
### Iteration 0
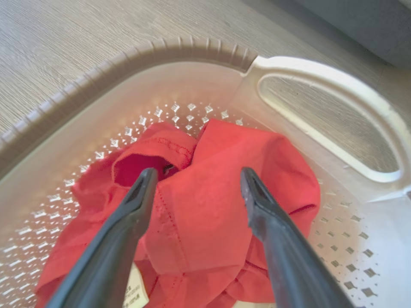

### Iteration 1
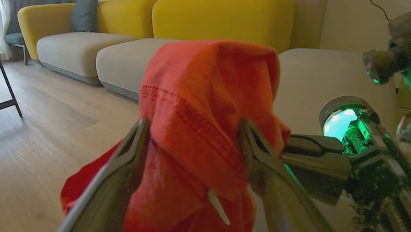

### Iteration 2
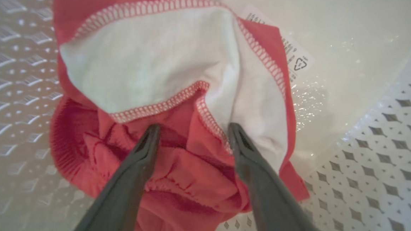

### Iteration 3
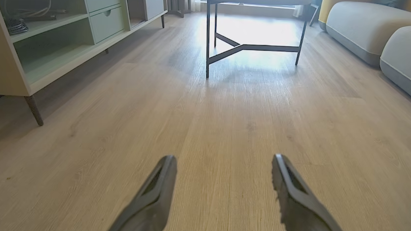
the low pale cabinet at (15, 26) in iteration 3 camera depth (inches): 37.0
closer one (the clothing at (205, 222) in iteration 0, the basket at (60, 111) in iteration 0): basket
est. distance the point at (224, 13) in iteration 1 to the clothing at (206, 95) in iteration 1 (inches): 59.2
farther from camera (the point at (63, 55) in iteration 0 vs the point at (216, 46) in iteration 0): point at (63, 55) in iteration 0
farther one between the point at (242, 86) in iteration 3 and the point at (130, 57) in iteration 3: point at (130, 57) in iteration 3
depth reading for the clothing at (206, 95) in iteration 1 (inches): 4.0
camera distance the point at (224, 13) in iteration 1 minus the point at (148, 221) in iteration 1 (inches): 52.0
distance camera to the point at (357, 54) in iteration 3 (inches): 72.5
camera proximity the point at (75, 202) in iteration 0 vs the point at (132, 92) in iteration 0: point at (132, 92) in iteration 0
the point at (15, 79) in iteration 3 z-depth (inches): 35.6
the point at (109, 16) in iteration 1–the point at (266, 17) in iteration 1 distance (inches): 65.2
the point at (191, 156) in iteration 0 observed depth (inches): 5.0
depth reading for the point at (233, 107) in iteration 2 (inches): 3.8
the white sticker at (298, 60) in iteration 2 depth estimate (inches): 5.3
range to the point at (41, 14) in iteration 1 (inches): 86.1
